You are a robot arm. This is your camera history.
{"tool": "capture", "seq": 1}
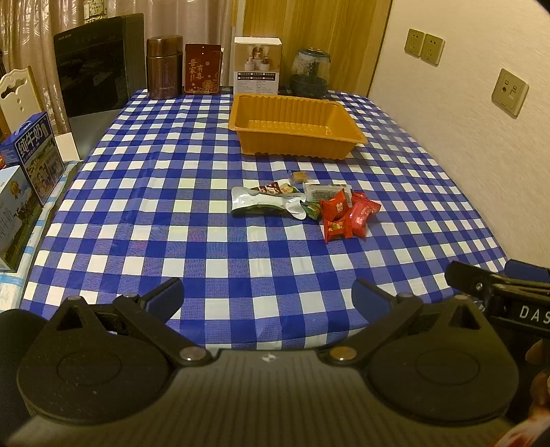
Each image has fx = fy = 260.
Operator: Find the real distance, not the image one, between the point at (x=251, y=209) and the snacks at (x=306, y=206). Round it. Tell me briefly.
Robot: Around 3 in.
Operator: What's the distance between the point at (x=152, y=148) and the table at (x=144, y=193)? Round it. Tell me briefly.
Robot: 6 in or so.
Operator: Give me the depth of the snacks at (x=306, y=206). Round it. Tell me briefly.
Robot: 15 in.
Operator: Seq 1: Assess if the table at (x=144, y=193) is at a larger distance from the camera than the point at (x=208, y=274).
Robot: yes
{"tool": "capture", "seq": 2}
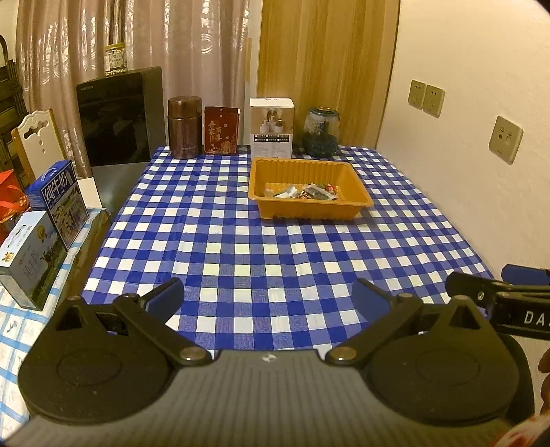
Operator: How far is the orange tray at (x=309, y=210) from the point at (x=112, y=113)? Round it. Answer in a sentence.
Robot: They're about 34 in apart.
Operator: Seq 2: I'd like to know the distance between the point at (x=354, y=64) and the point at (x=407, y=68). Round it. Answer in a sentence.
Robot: My estimate is 8 in.
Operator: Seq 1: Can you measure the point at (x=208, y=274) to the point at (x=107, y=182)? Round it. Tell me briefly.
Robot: 11 in or so.
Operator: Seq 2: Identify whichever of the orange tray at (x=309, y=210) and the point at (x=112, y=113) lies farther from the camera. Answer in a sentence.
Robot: That's the point at (x=112, y=113).
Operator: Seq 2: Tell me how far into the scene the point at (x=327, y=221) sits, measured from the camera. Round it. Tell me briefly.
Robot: Maybe 23 in.
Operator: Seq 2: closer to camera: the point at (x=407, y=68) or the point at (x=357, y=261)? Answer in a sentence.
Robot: The point at (x=357, y=261) is in front.
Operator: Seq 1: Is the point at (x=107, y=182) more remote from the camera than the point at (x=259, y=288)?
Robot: yes
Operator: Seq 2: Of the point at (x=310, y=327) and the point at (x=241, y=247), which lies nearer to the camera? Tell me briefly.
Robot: The point at (x=310, y=327), I think.
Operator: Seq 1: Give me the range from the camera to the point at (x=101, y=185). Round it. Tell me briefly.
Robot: Depth: 15 in.
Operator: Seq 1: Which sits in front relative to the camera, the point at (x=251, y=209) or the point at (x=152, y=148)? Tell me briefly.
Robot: The point at (x=251, y=209).
